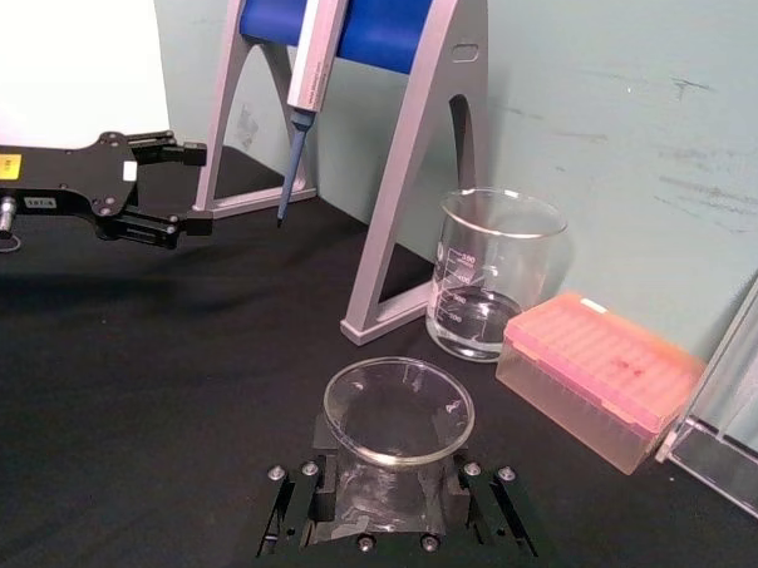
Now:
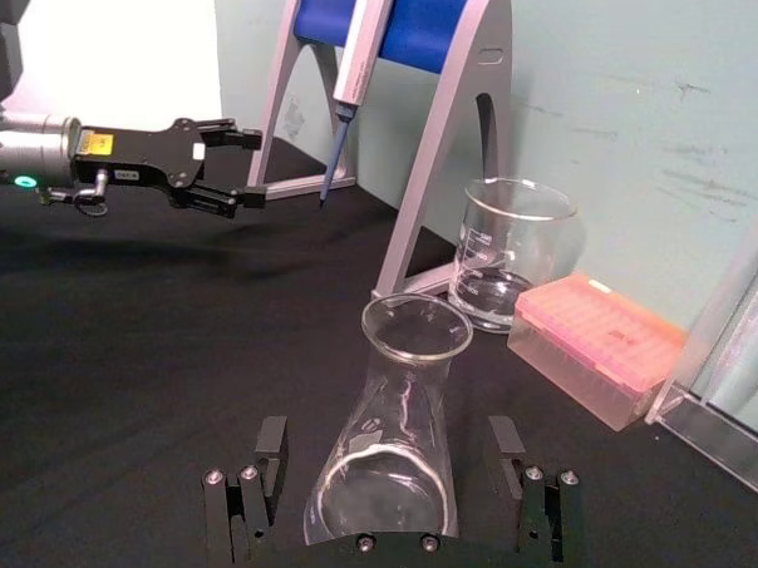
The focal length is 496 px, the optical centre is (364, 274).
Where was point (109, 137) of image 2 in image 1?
[16, 157]
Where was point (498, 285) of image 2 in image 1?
[481, 306]
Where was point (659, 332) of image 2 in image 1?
[665, 358]
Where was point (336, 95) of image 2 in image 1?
[291, 101]
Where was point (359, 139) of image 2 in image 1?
[319, 146]
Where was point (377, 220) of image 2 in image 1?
[342, 235]
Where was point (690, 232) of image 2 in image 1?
[693, 245]
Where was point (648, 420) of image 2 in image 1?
[659, 458]
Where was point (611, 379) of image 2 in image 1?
[621, 418]
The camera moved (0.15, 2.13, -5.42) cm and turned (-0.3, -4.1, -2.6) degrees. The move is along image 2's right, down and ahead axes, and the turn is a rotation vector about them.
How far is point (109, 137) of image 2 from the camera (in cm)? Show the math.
Match in image 1: (16, 157)
Lens distortion: small
Corrected for the turn = (16, 157) rotated by (0.3, 4.1, 2.6) degrees = (71, 145)
Parallax in x = 71 - 109 = -38 px
Pixels from centre = 71 - 364 = -293 px
Depth = (focal length * move right - pixels from centre * move ahead) / parallax = (496 * 0.15 - (-293) * (-5.42)) / (-38) = (74.4 - 1588.06) / (-38) = -1513.66 / (-38) = 39.8 cm
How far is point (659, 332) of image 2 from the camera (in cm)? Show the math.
Match in image 1: (665, 358)
Lens distortion: small
Corrected for the turn = (665, 358) rotated by (0.3, 4.1, 2.6) degrees = (711, 374)
Parallax in x = 711 - 659 = 52 px
Pixels from centre = 711 - 364 = 347 px
Depth = (focal length * move right - pixels from centre * move ahead) / parallax = (496 * 0.15 - 347 * (-5.42)) / 52 = (74.4 - (-1880.74)) / 52 = 1955.14 / 52 = 37.6 cm
